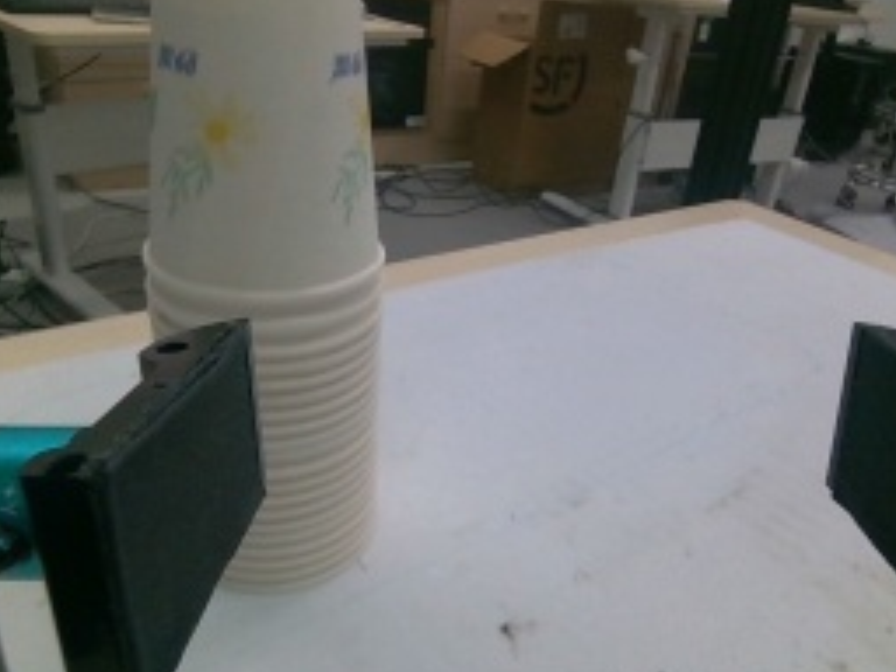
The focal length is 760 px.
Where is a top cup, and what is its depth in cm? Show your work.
Location: (260, 138)
Opposite edges: (157, 123), (370, 126)
Size in the image = √((370 - 157)² + (126 - 123)²) = 213 px
Real size ≈ 5.5 cm
Distance = focal length × real size / size in the image = 760 × 5.5 / 213 = 19.6 cm
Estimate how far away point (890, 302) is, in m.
0.555
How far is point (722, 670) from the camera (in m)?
0.250
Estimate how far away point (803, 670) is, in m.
0.254
